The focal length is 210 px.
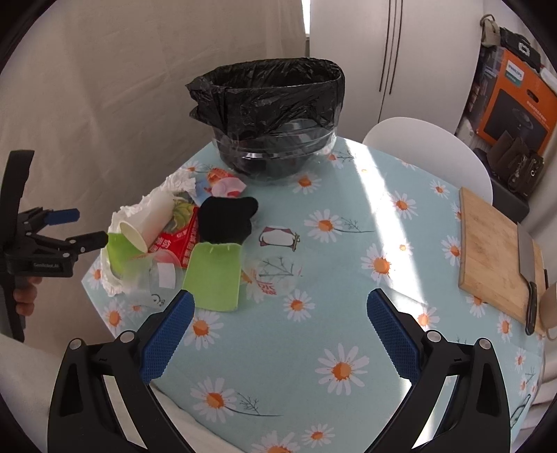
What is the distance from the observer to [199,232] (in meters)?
0.297

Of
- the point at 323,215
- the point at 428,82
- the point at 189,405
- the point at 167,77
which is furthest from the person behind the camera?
the point at 428,82

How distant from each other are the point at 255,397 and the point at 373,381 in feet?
0.468

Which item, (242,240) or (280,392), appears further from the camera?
(242,240)

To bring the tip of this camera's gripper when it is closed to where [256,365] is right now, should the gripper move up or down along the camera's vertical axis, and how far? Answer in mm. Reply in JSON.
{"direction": "down", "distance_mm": 121}

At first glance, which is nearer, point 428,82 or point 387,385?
point 387,385

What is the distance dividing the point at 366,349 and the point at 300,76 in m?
0.490

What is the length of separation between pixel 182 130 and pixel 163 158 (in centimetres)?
11.3

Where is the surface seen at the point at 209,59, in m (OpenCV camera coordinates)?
(-0.232, -0.582, 0.521)

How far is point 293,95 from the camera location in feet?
0.717

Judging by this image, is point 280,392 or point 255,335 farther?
point 255,335

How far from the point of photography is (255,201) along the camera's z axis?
30.2 cm

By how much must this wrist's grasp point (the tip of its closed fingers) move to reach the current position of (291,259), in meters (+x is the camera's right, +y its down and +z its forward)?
(0.018, 0.002, 0.165)

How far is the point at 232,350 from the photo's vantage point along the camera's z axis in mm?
228

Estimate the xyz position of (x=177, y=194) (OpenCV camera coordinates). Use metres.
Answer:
(-0.177, -0.065, 0.344)

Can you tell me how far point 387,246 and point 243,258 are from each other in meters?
0.216

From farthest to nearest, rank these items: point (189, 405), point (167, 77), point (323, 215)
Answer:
point (167, 77), point (323, 215), point (189, 405)

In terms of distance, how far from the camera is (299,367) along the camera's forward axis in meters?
0.214

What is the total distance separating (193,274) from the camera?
252 millimetres

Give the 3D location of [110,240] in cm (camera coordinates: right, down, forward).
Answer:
(-27.8, 1.5, 27.6)

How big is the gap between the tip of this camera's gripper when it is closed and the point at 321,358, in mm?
152

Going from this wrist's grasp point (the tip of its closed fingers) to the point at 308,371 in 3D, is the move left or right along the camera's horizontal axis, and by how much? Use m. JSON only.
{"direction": "right", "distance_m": 0.035}

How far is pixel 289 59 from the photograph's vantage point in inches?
13.22

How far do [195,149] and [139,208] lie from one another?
1.449ft

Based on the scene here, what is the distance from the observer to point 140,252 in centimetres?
30.2

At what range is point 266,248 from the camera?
30.6 cm

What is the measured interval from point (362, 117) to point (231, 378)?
4.792ft
